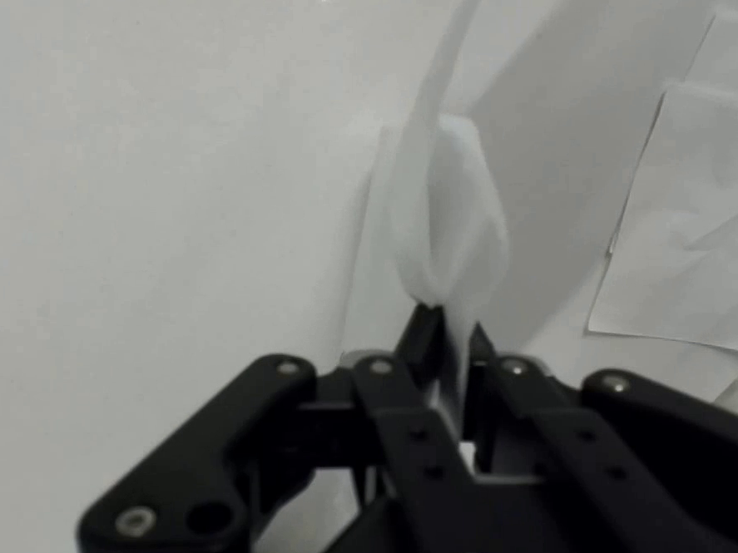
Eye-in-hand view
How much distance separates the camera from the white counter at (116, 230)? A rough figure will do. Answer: Roughly 0.25 m from the viewpoint.
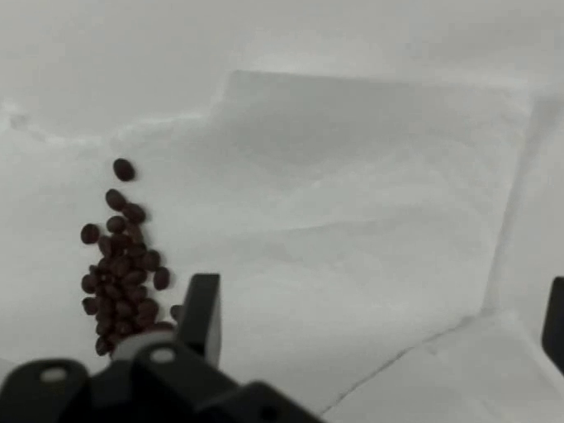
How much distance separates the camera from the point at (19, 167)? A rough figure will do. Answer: Roughly 0.28 m from the viewpoint.
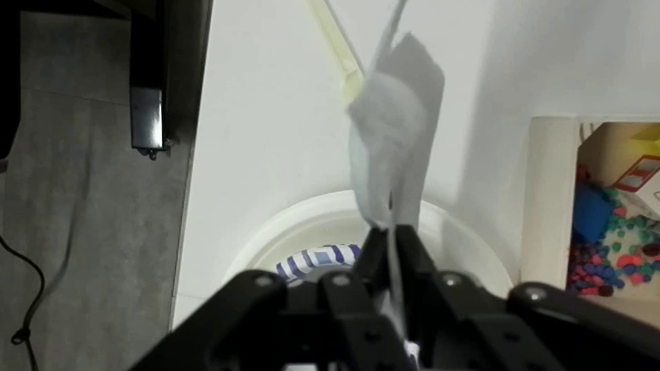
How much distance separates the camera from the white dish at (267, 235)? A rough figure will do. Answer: Roughly 0.35 m from the viewpoint.
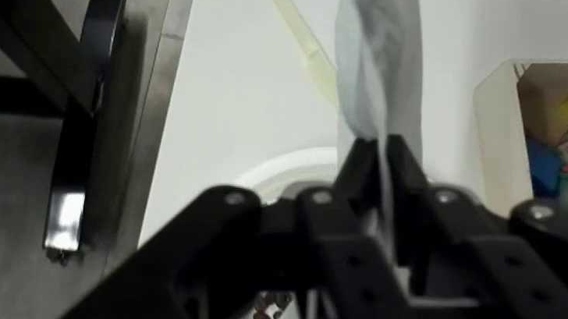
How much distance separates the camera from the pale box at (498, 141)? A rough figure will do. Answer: Roughly 0.41 m from the viewpoint.
